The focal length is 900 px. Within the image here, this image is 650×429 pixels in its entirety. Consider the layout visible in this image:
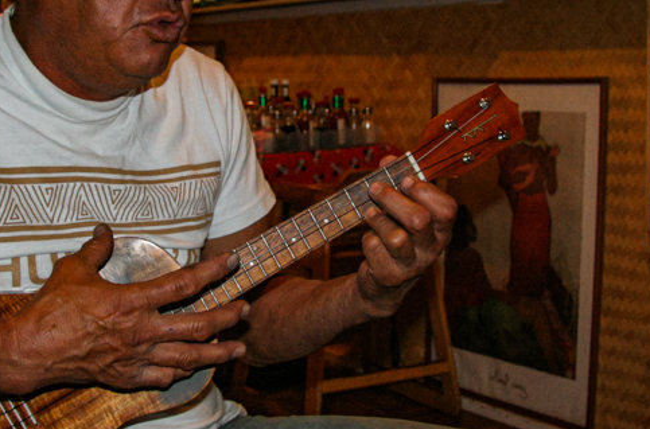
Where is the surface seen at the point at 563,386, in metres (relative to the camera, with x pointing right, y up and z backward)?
(0.80, -0.58, -3.08)

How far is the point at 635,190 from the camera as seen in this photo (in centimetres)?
283

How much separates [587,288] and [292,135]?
4.04ft

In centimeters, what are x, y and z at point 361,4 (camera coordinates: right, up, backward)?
(15, 85, -362)

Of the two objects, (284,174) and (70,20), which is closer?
(70,20)

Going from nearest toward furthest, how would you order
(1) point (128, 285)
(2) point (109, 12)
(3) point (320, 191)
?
(1) point (128, 285) → (2) point (109, 12) → (3) point (320, 191)

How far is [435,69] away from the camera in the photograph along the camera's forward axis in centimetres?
344

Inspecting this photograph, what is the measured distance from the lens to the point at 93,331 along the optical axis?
40.8 inches

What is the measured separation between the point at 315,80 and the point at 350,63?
0.25 m

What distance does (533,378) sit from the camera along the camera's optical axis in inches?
125

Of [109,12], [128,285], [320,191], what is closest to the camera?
[128,285]

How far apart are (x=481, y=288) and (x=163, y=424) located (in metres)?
2.24

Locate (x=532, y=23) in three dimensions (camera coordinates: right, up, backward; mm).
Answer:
(704, 652, -3080)

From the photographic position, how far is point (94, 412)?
118cm

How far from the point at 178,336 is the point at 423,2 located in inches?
98.5

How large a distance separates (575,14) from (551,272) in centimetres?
86

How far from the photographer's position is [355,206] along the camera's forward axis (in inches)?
49.0

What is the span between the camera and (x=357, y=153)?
3.52 m

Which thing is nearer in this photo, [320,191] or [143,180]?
[143,180]

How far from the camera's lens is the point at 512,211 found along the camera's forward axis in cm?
320

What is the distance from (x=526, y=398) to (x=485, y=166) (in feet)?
2.73

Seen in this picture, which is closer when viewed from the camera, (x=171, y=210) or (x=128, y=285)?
(x=128, y=285)

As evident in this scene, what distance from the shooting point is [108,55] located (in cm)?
130
